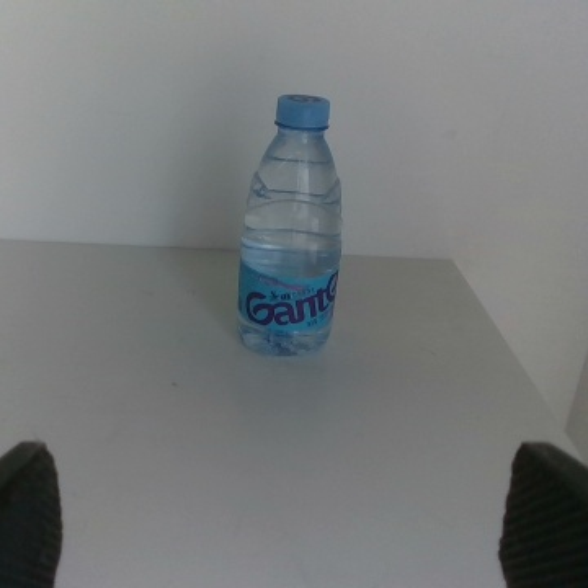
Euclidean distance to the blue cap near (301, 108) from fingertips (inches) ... 14.7
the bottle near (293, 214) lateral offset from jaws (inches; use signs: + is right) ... 0.8
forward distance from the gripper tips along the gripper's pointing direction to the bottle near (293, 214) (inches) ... 14.1
